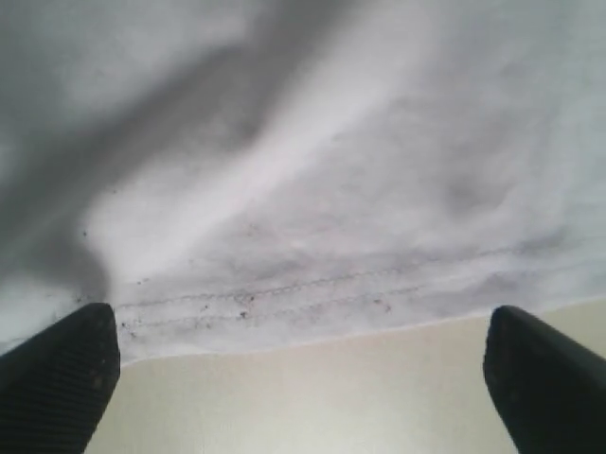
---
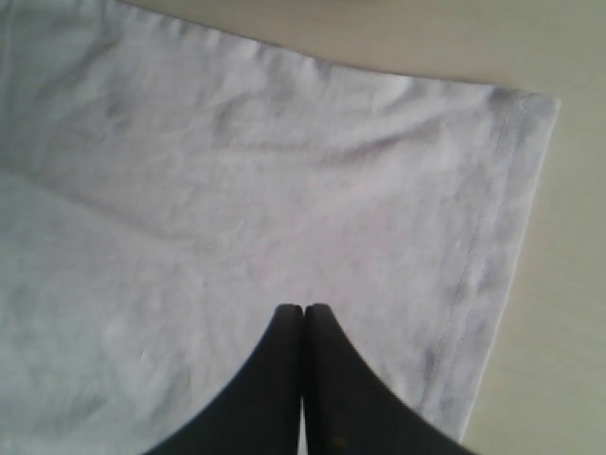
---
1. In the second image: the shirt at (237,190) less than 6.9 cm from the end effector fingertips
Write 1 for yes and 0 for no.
0
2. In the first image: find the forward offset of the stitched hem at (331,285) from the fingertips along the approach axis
3.0 cm
